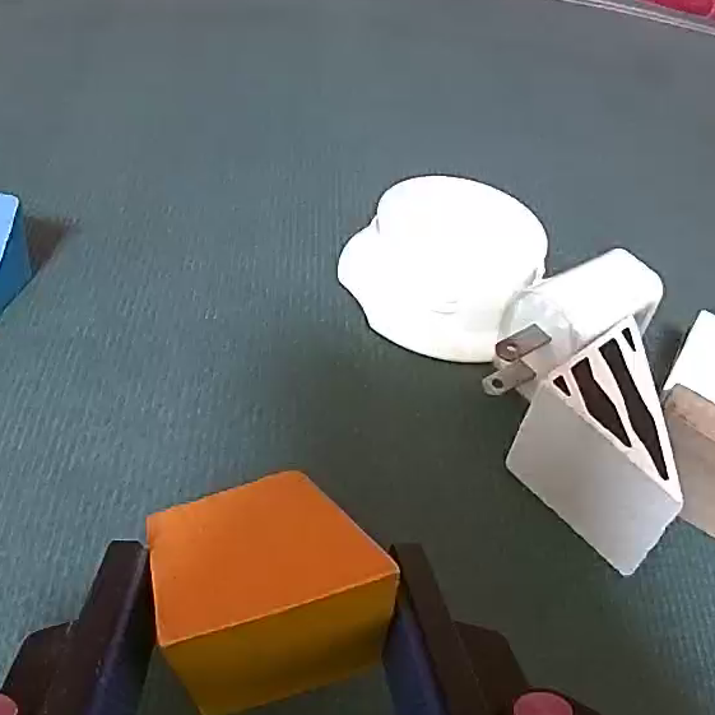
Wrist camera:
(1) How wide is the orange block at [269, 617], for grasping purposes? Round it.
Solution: 3 centimeters
